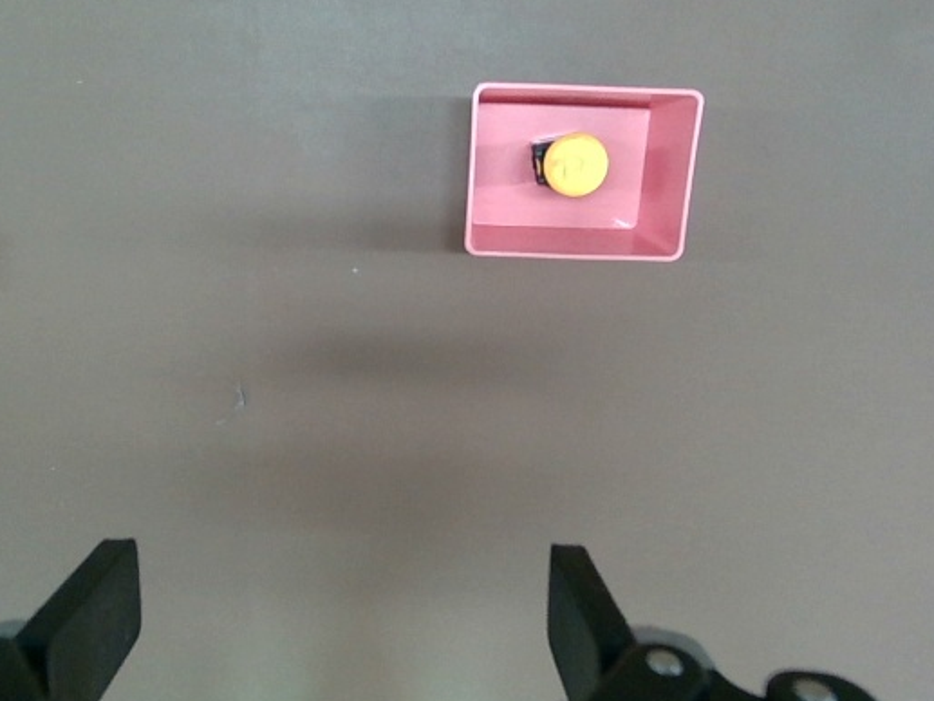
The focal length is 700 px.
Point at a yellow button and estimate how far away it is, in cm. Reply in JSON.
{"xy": [575, 159], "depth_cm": 42.8}
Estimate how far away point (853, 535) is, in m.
0.60
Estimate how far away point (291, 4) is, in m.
0.48
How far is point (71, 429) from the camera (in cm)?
56.9
